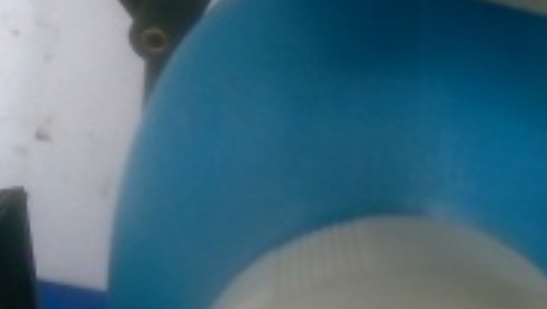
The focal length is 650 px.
(1) In this picture, how far from the camera is the spot at <49, 163>?
Solution: 33.7 cm
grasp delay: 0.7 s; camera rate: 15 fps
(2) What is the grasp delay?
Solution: 0.7 s
(3) Kindly provide the distance between the bottle seen at <368, 112> and the spot at <31, 190>.
Solution: 30.2 cm
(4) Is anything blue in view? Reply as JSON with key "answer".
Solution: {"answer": "yes"}
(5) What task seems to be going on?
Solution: The gripper seems to be reaching for or handling a rounded blue object.
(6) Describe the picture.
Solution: A blurry close-up shows a large, rounded blue object with a ridged off-white part, in front of a pale surface with dark parts at the left.
